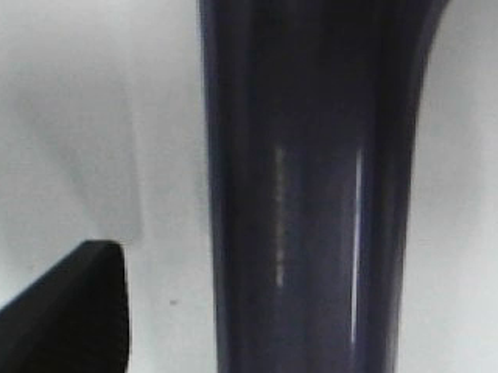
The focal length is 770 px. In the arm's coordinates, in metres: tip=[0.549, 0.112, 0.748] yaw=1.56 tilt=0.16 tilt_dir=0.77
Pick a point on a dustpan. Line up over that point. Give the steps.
Dustpan: pixel (299, 142)
Where the gripper would land: (314, 217)
Gap right in the image ~ -0.002 m
Gap up in the image ~ 0.015 m
Image right, in the arm's axes = (cos(yaw), sin(yaw)) = (cos(1.56), sin(1.56)) = (0.011, 1.000)
Image up, in the arm's axes = (-sin(yaw), cos(yaw)) = (-1.000, 0.011)
Move = gap right * image right + gap up * image up = -0.002 * (0.011, 1.000) + 0.015 * (-1.000, 0.011) = (-0.015, -0.002) m
Target = tip + move = (0.549, 0.112) + (-0.015, -0.002) = (0.534, 0.110) m
Length of the move = sqrt((-0.015)**2 + (-0.002)**2) = 0.015 m
Already lined up (within 0.02 m)? 0.015 < 0.02, so yes
